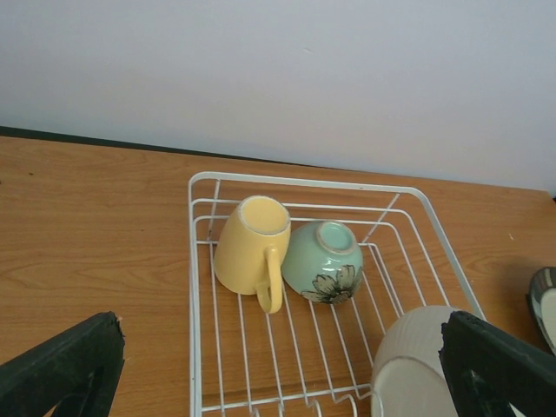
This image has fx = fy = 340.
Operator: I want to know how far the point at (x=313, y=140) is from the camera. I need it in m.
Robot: approximately 0.564 m
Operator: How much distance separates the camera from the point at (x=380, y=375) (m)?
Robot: approximately 0.323 m
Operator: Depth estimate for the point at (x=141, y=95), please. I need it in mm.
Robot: approximately 460 mm
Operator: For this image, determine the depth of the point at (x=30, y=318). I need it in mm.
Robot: approximately 338 mm
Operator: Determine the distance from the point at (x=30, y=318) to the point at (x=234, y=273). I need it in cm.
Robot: approximately 20.8 cm
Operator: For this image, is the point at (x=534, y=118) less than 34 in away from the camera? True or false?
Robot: true
